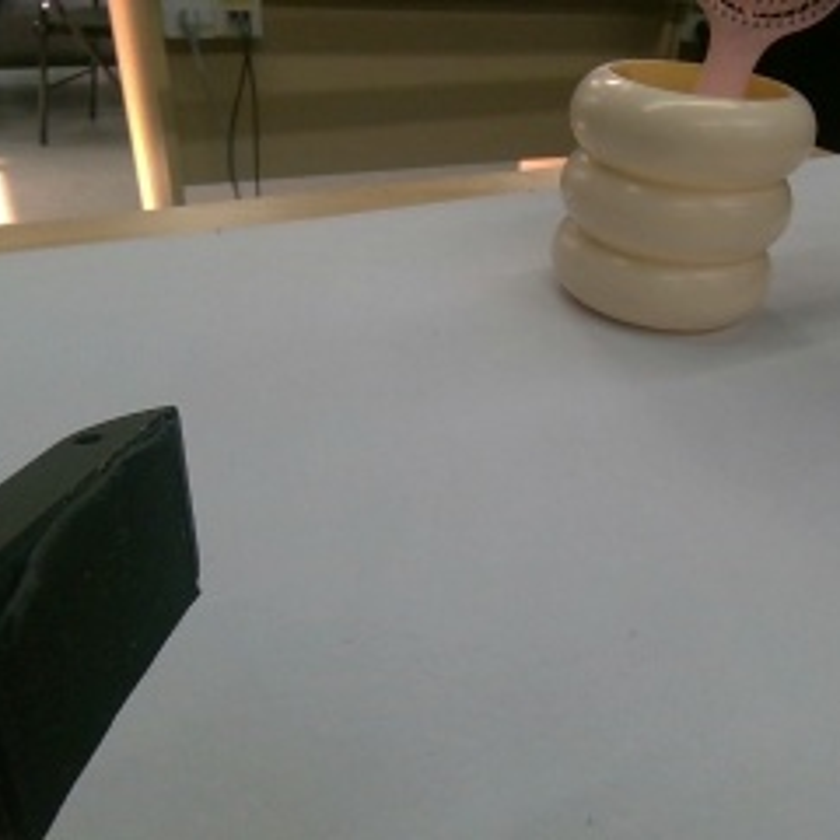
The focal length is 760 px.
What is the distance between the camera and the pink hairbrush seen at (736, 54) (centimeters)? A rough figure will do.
approximately 31 cm
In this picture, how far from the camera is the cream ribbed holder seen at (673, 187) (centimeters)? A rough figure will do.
approximately 31 cm
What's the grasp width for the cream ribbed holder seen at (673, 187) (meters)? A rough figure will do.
approximately 0.10 m
